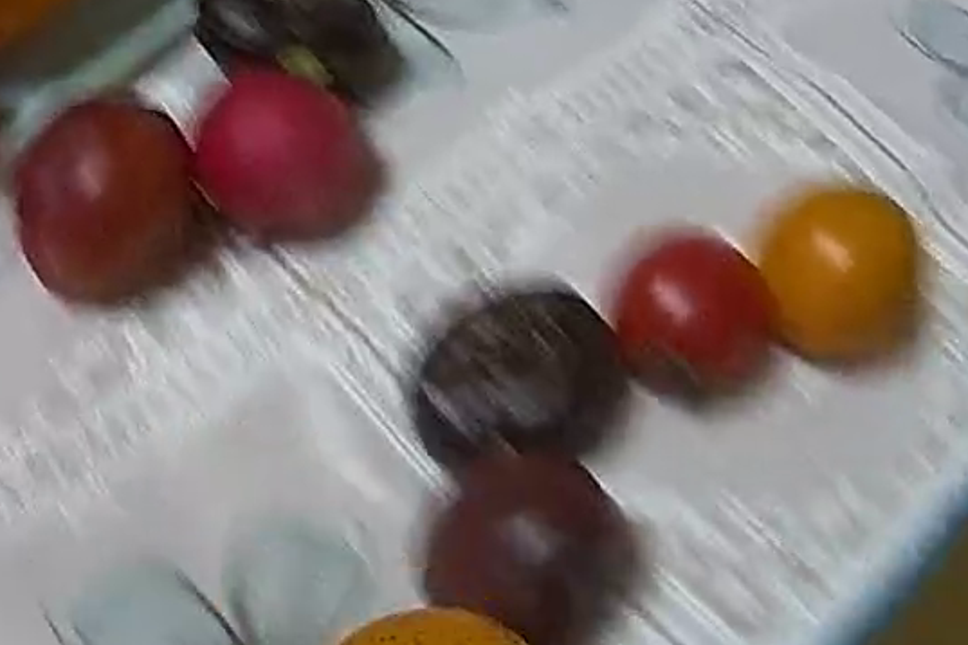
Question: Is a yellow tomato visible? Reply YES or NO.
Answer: YES

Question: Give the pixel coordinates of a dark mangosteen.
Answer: x=516, y=373

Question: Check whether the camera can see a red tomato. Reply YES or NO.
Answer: YES

